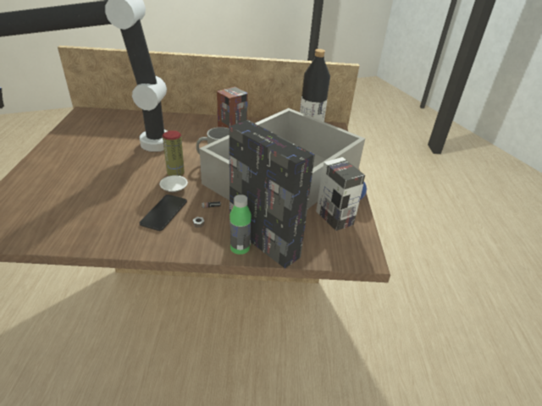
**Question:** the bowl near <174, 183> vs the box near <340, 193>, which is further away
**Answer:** The bowl.

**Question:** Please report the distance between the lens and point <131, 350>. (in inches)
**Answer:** 69.5 in.

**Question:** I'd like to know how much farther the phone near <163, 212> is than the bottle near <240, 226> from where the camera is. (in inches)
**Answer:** 5.9 in.

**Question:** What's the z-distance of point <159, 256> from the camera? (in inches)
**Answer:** 36.8 in.

